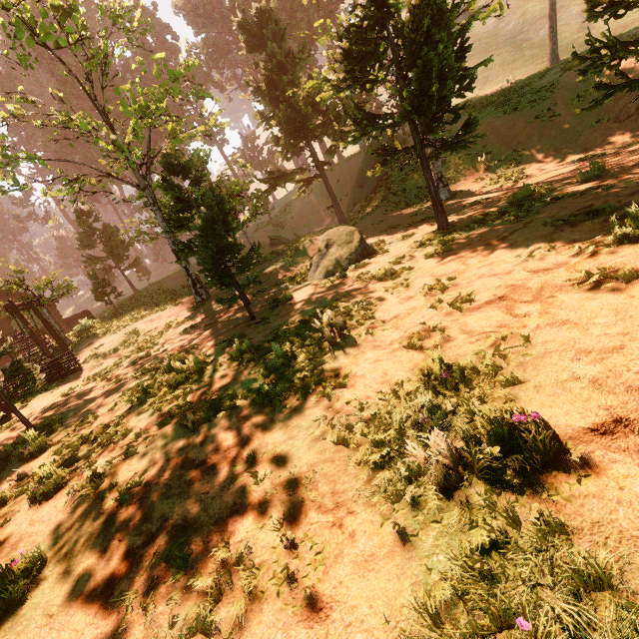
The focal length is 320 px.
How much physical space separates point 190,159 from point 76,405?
30.0 ft

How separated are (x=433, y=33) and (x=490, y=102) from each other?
17265 millimetres

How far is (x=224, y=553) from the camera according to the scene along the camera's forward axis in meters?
3.11

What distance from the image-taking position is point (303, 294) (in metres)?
11.2

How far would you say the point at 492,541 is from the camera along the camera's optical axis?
7.51 ft

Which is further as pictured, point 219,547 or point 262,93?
point 262,93

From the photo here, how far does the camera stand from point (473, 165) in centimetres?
1755

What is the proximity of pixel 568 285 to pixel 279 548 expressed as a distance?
17.5ft

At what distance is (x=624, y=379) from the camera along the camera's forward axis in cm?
306

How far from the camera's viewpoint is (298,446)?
164 inches

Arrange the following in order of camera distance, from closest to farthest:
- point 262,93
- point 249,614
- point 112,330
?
point 249,614 → point 112,330 → point 262,93

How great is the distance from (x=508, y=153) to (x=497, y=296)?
15197 mm

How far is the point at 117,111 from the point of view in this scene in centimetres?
4206

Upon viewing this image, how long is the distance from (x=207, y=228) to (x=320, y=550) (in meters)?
8.86

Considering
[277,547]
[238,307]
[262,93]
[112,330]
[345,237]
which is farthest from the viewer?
[262,93]

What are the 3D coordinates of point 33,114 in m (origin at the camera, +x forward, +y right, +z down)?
(42.66, -38.19, -27.39)

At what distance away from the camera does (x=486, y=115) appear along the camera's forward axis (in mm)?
19047

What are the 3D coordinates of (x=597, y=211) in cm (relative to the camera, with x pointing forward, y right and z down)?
(691, 601, -234)

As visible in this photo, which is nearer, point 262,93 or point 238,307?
point 238,307

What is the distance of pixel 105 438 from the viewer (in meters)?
6.43

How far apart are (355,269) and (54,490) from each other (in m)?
9.61

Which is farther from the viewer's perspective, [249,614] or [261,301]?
[261,301]

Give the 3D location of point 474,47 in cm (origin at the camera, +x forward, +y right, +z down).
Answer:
(4378, 2127, -3728)
